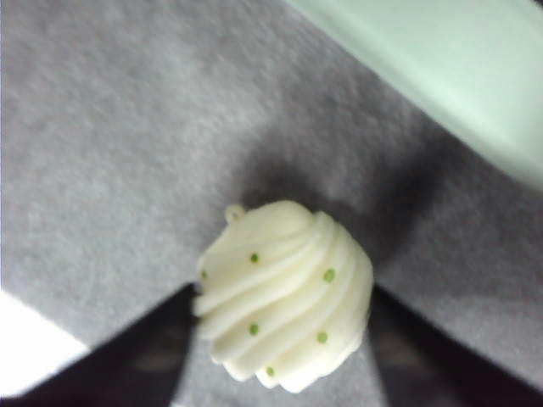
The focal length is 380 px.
> The ridged bun at 285,292 — how wide is it in reality?
48 millimeters wide.
> Could you estimate how far the ridged bun at 285,292 is from the camera?
Around 98 millimeters.
